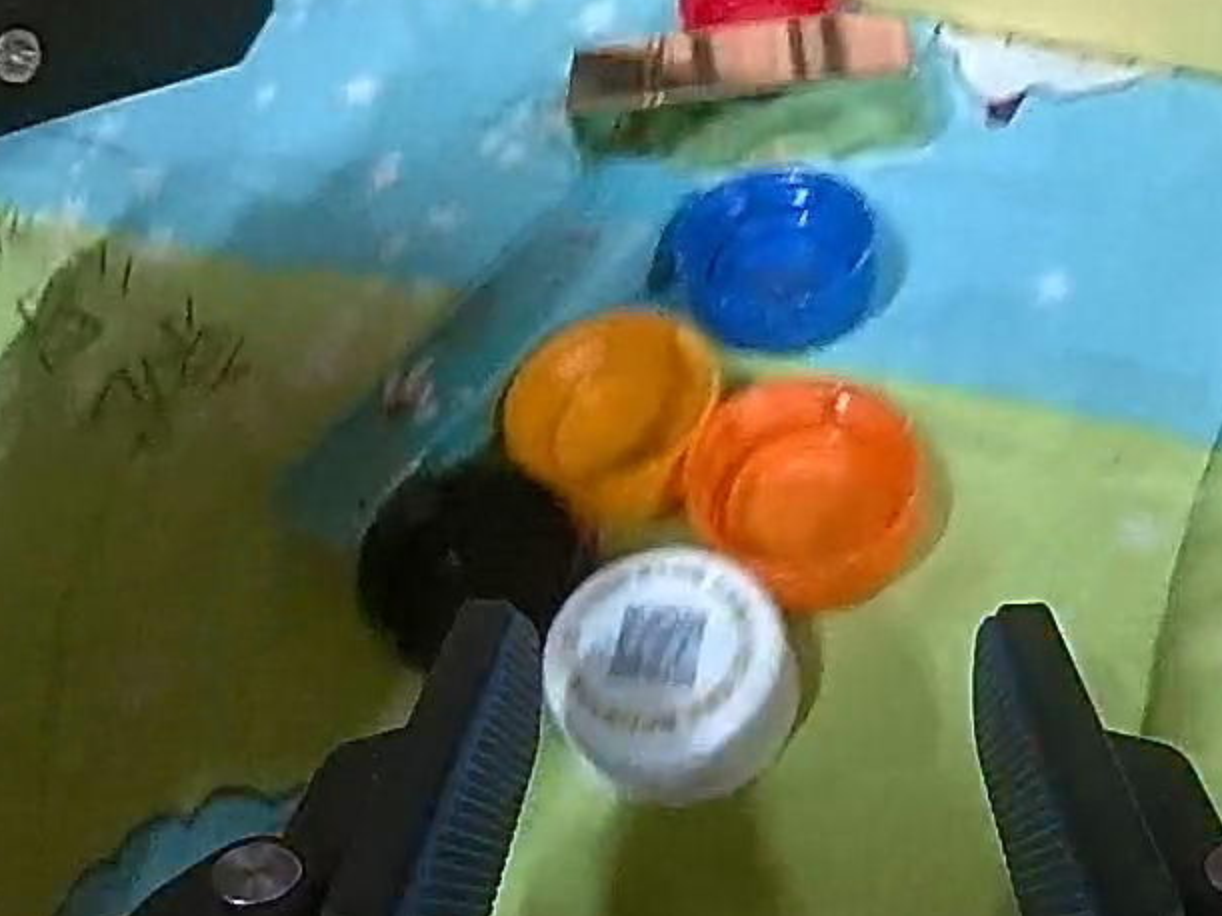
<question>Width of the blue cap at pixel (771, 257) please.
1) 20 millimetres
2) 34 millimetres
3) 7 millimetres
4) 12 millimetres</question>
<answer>2)</answer>
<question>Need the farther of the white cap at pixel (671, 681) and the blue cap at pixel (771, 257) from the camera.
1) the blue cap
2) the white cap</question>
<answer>1)</answer>
